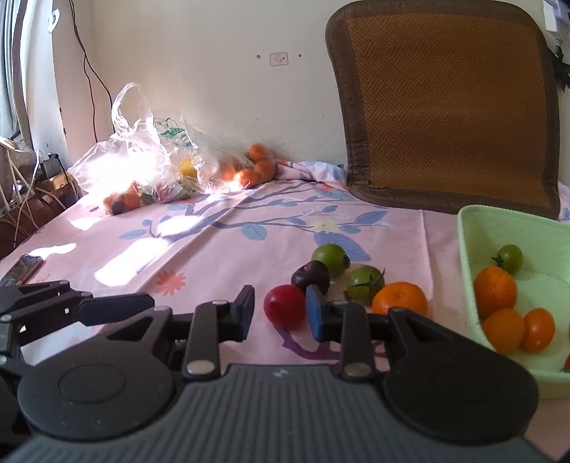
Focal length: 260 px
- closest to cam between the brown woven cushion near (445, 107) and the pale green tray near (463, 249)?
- the pale green tray
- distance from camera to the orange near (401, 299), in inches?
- 5.6 in
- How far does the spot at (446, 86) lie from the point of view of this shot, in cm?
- 28.2 cm
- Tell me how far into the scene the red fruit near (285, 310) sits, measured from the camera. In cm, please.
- 16.2 cm
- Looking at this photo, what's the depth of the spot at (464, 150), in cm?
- 31.1 cm
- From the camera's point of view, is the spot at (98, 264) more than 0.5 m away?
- no
